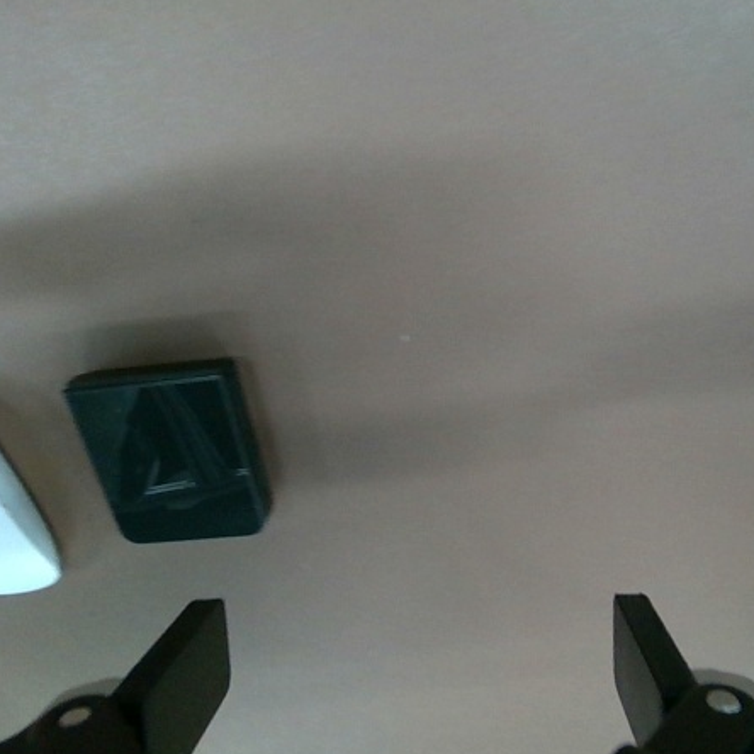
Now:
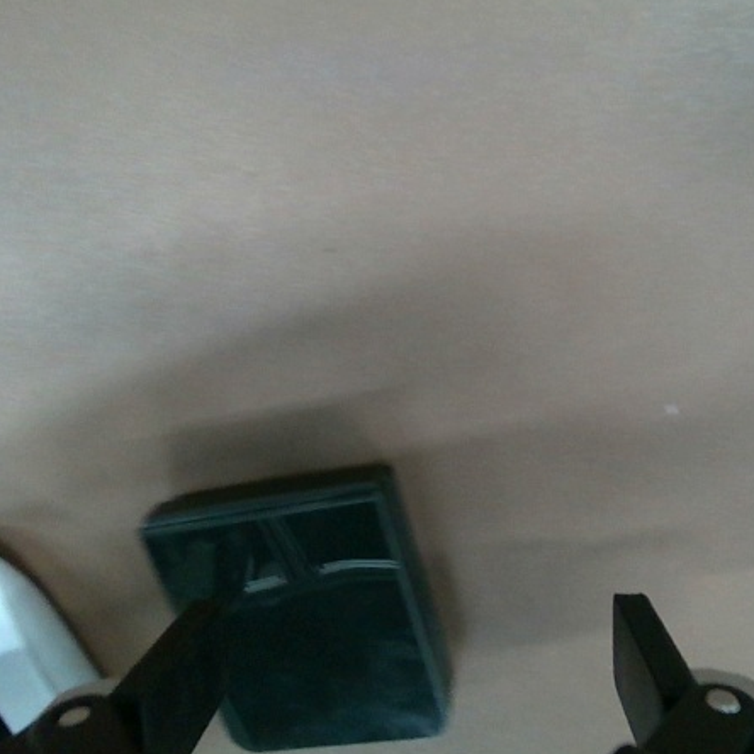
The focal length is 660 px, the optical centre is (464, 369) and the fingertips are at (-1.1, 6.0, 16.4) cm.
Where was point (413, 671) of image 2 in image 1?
[241, 489]
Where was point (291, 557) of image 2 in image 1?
[182, 420]
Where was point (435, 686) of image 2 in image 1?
[255, 501]
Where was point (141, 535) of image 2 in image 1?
[65, 396]
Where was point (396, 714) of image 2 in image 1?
[229, 518]
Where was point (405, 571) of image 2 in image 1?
[237, 427]
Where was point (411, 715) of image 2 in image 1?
[239, 519]
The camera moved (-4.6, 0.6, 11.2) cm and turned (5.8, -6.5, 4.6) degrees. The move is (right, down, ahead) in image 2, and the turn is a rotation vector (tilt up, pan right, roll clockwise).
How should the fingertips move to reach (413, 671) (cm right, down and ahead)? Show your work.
Match in image 1: (241, 489)
Lens distortion: small
Without the rotation = (241, 489) rotated by (-5.8, 6.5, -4.6) degrees = (330, 569)
Shift in y = 569 - 671 = -102 px
Pixels from centre = 569 - 369 = 200 px
Depth = (focal length * move down - pixels from centre * move ahead) / shift = (660 * 0.6 - 200 * 11.2) / (-102) = (396 - 2240) / (-102) = -1844 / (-102) = 18.1 cm
Right of the camera = (x - centre x) * depth / focal length = (413 - 464) * 18.1 / 660 = -1.4 cm
Down from the camera = (y - centre y) * depth / focal length = (671 - 369) * 18.1 / 660 = 8.3 cm
From the fingertips = (right, down, depth) - fingertips = (-1.4, 8.3, 18.1) - (-1.1, 6.0, 16.4) = (-0.3, 2.3, 1.7) cm
Between the fingers? no
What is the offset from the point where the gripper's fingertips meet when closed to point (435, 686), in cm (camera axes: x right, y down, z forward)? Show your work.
Match in image 1: (255, 501)
Lens distortion: small
Without the rotation = (255, 501) rotated by (-5.8, 6.5, -4.6) degrees = (344, 581)
Shift in y = 581 - 686 = -105 px
Pixels from centre = 581 - 369 = 212 px
Depth = (focal length * move down - pixels from centre * move ahead) / shift = (660 * 0.6 - 212 * 11.2) / (-105) = (396 - 2374.4) / (-105) = -1978.4 / (-105) = 18.8 cm
Right of the camera = (x - centre x) * depth / focal length = (435 - 464) * 18.8 / 660 = -0.8 cm
Down from the camera = (y - centre y) * depth / focal length = (686 - 369) * 18.8 / 660 = 9.0 cm
From the fingertips = (right, down, depth) - fingertips = (-0.8, 9.0, 18.8) - (-1.1, 6.0, 16.4) = (0.3, 3.0, 2.4) cm
Between the fingers? no
